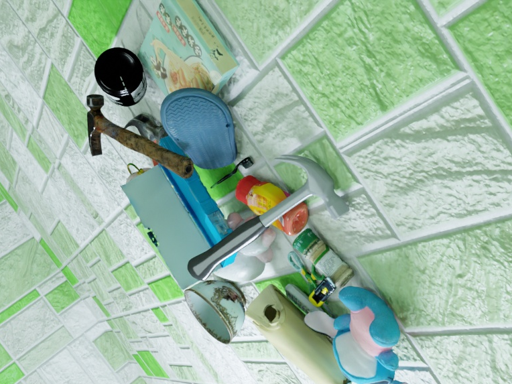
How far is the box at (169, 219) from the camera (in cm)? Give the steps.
Edge pixels: (136, 177), (196, 282)
Actual size across the view: about 21.6 cm
Size in pixels = sqrt((196 - 136)^2 + (282 - 177)^2) = 121 px
Focal length: about 610 px
Depth = focal length * actual size / size in pixels = 610 * 21.6 / 121 = 108.9 cm
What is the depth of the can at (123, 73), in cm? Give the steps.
Edge pixels: (121, 47), (121, 106)
Actual size across the view: about 10.3 cm
Size in pixels = 106 - 47 = 59 px
Depth = focal length * actual size / size in pixels = 610 * 10.3 / 59 = 106.5 cm
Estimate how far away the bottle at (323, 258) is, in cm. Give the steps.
Edge pixels: (297, 234), (347, 282)
Actual size across the view: about 11.4 cm
Size in pixels = sqrt((347 - 297)^2 + (282 - 234)^2) = 69 px
Depth = focal length * actual size / size in pixels = 610 * 11.4 / 69 = 100.8 cm
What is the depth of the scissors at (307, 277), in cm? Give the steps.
Edge pixels: (292, 250), (321, 306)
Actual size across the view: about 11.4 cm
Size in pixels = sqrt((321 - 292)^2 + (306 - 250)^2) = 63 px
Depth = focal length * actual size / size in pixels = 610 * 11.4 / 63 = 110.4 cm
